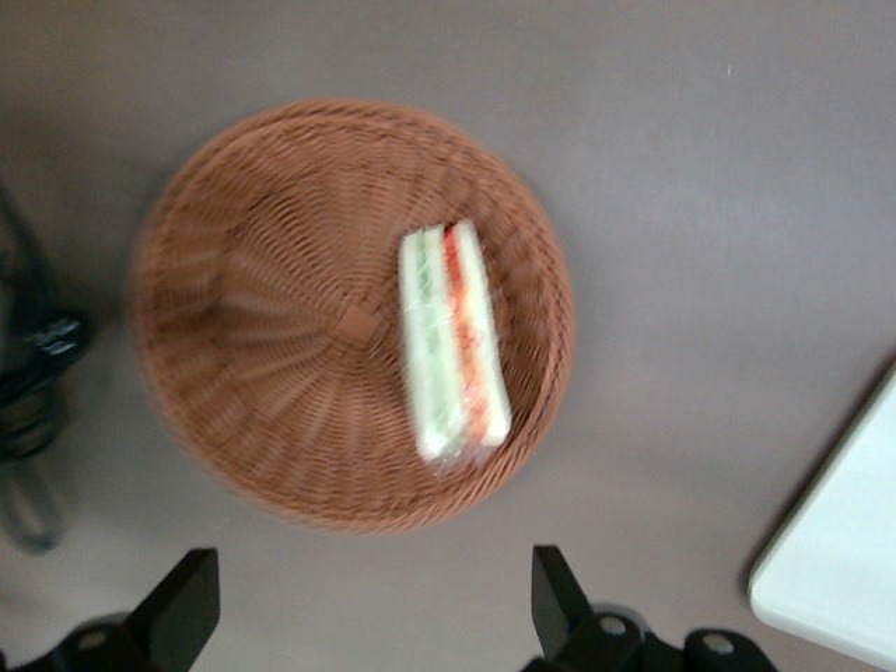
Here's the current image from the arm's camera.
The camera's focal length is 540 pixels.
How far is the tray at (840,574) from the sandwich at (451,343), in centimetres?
approximately 39.7 cm
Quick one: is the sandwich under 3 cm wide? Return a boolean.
false
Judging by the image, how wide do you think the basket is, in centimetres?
approximately 28.8 cm
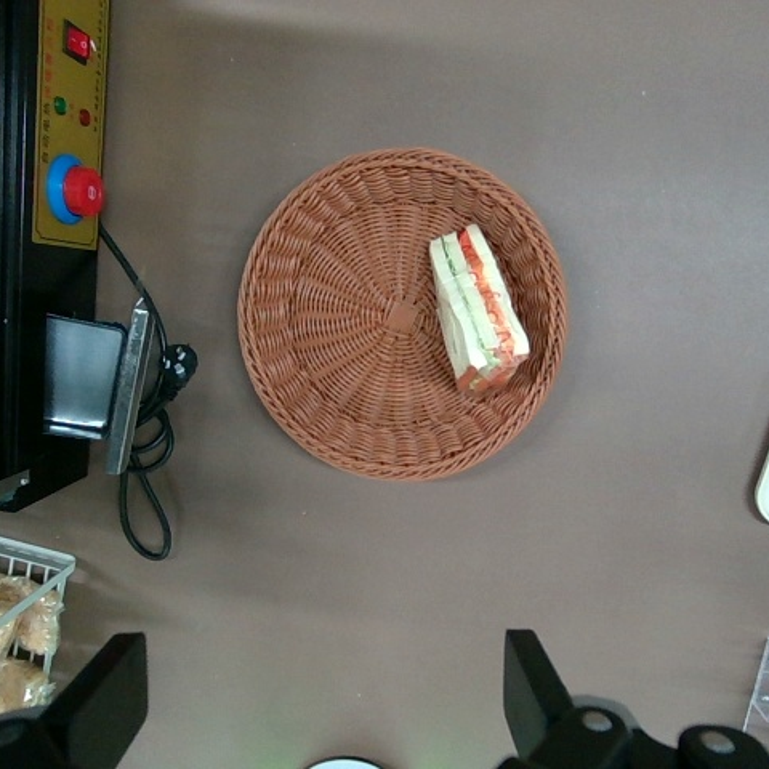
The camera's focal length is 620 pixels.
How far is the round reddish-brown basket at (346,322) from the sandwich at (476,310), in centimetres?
approximately 14.5 cm
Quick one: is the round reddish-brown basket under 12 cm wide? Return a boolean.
false
